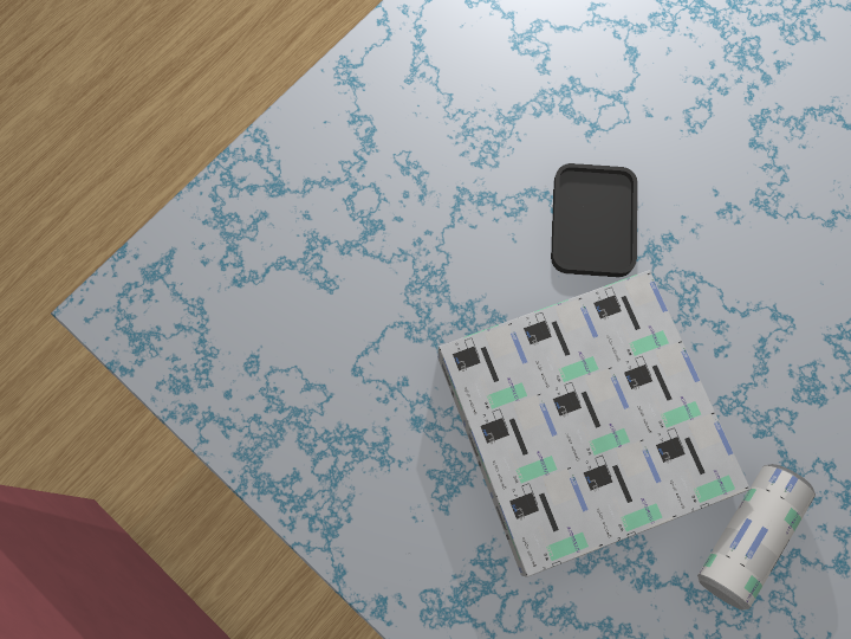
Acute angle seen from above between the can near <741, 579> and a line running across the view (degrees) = 55
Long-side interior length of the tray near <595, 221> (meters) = 0.11
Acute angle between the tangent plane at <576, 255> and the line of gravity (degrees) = 90
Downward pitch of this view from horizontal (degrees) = 75
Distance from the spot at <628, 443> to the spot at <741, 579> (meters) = 0.16
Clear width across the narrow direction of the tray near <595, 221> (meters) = 0.08
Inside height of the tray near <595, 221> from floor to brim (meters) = 0.01
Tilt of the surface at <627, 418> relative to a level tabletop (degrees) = 0
